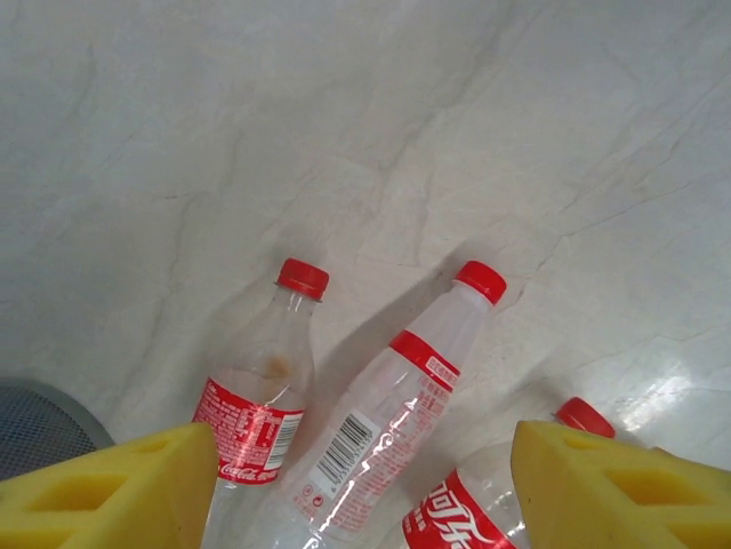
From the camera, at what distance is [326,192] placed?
0.314 m

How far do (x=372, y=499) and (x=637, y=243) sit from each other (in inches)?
9.09

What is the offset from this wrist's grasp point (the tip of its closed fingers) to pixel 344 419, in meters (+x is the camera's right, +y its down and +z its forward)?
(-0.009, 0.045, 0.159)

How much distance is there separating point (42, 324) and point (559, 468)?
37.1cm

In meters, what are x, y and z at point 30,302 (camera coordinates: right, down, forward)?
(-0.246, 0.020, 0.332)

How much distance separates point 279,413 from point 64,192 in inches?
9.49

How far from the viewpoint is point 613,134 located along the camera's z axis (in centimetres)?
29.7

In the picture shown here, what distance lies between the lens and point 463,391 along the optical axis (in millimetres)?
295

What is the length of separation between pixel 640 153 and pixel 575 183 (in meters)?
0.046

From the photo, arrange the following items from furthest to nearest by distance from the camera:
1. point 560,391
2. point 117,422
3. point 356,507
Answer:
point 117,422 > point 560,391 > point 356,507

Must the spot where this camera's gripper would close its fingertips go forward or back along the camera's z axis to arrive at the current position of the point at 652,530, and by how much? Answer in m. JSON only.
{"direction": "back", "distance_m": 0.038}

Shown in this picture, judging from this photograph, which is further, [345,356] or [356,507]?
[345,356]

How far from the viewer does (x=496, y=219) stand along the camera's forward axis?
0.301 metres

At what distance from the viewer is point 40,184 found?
13.32 inches

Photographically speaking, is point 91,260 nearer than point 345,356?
No

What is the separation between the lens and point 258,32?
0.328m

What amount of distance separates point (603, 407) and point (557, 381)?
0.033 meters

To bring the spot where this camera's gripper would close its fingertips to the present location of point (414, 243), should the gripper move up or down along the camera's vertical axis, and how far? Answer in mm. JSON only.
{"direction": "up", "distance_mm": 58}

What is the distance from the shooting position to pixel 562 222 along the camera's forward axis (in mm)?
296

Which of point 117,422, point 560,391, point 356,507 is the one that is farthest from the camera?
point 117,422

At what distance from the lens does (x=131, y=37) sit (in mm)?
339

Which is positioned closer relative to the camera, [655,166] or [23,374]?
[655,166]

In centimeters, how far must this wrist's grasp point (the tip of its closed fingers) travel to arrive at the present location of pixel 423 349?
16.9

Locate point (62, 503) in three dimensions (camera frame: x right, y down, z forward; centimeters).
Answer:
(-4.5, 3.5, 6.7)

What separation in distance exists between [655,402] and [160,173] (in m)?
0.372

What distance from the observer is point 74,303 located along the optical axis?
328 mm

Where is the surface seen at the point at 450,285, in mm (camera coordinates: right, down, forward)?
(61, 6, 301)
